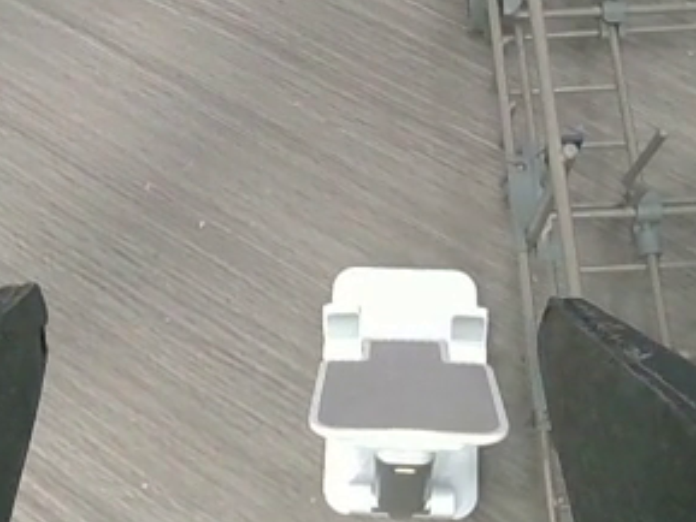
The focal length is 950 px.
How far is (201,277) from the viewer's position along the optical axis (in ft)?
1.468

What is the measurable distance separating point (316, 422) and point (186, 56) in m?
0.246

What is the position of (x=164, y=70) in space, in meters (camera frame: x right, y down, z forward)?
(-0.095, -0.099, 0.480)

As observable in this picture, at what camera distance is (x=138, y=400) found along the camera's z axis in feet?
1.416

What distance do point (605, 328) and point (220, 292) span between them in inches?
13.08

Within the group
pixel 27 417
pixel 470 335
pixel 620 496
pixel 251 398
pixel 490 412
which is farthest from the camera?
pixel 251 398

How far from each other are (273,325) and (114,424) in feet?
0.278

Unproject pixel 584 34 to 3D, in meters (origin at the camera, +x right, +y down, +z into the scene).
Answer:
(0.116, -0.112, 0.465)

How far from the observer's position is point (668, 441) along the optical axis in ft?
0.332

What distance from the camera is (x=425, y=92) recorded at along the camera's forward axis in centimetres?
47.2

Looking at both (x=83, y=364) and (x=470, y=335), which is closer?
(x=470, y=335)

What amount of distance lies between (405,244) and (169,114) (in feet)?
0.450

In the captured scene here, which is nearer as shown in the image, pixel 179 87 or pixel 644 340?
pixel 644 340

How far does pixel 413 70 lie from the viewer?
0.476 meters

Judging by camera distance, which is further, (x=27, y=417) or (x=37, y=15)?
(x=37, y=15)

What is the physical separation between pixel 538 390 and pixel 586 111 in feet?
0.467

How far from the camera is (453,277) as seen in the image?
436 millimetres

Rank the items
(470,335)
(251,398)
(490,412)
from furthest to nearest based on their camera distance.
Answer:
1. (251,398)
2. (470,335)
3. (490,412)

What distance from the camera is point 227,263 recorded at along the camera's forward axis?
449mm

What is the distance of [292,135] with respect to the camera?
1.533 feet

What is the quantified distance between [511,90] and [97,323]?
0.231 m

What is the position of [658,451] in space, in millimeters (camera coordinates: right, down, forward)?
(33, 20, 104)

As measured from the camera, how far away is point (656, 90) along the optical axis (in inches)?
18.45
